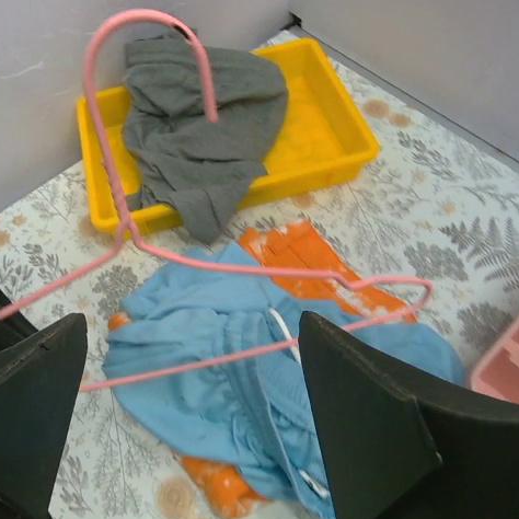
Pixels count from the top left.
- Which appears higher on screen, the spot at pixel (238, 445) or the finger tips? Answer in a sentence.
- In the image, the finger tips appear higher than the spot at pixel (238, 445).
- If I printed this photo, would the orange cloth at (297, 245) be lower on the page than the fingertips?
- No.
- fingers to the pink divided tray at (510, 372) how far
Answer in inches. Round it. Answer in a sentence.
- I estimate 16 inches.
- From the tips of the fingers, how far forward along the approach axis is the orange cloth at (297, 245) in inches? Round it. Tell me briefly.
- Around 11 inches forward.
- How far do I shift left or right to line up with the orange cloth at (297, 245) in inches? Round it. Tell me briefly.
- Maybe 5 inches right.
